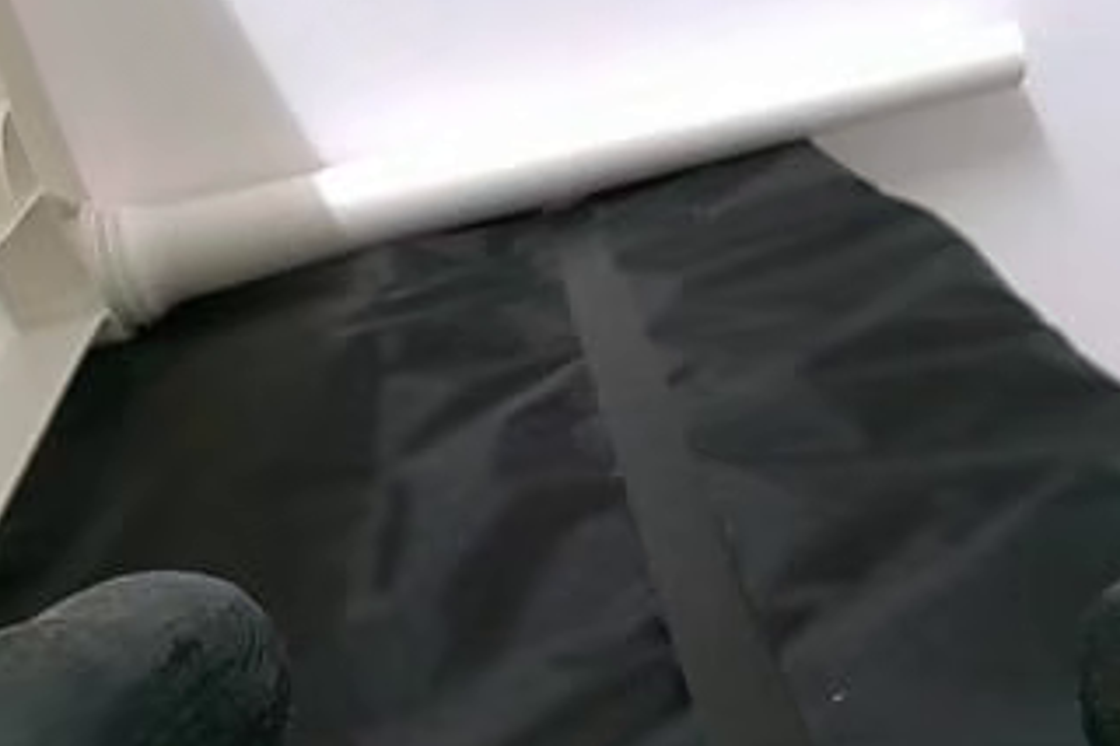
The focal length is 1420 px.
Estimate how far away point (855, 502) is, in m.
0.32
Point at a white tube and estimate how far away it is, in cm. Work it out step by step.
Position in the image: (169, 250)
Edge pixels: (98, 272), (1023, 47)
Size in pixels = √((1023 − 98)² + (272 − 47)²) = 952 px
Physical size ≈ 35.1 cm
Distance from the camera = focal length × physical size ÷ size in pixels = 1420 × 35.1 ÷ 952 = 52.4 cm
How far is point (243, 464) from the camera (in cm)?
40.6
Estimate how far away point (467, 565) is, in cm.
33.8
